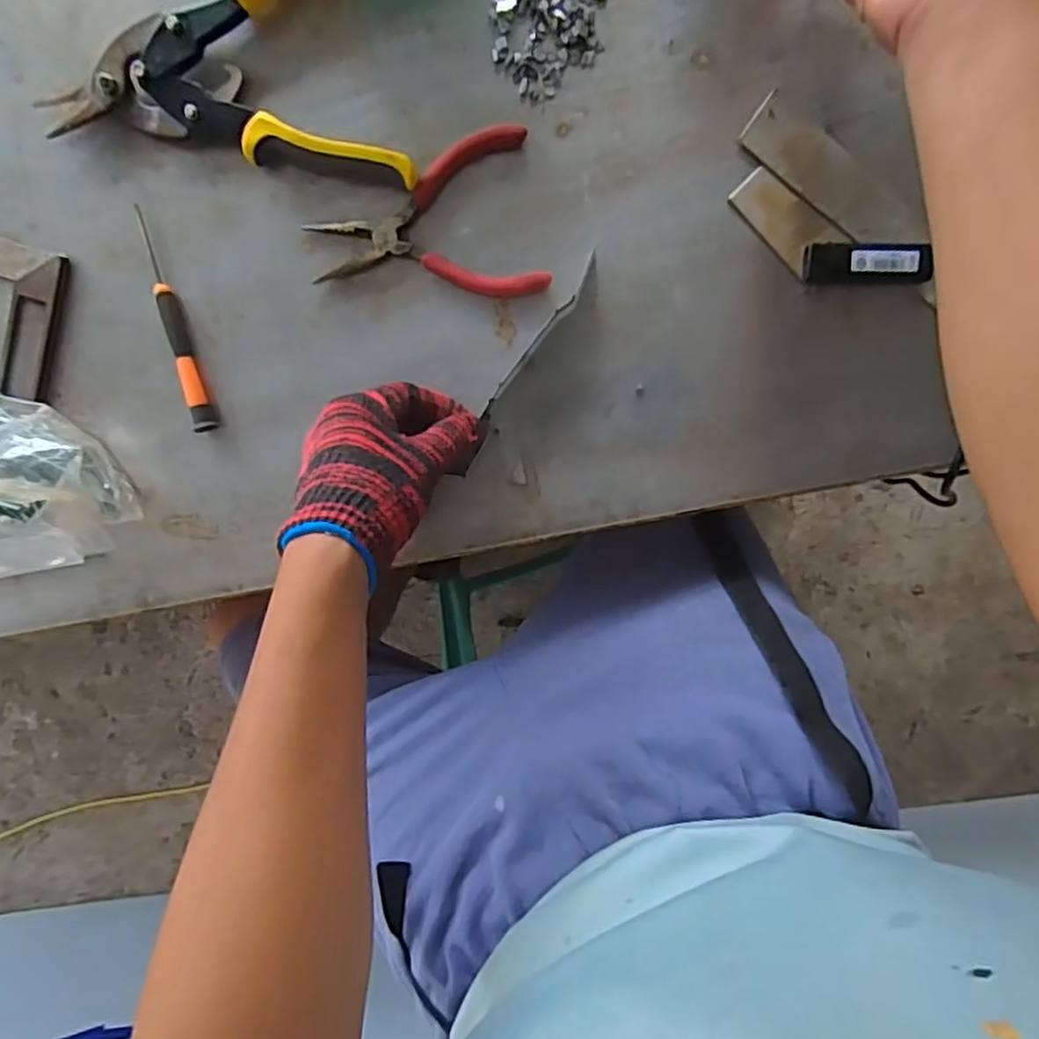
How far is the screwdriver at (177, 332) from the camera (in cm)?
45.3
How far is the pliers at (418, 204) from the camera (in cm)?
44.4
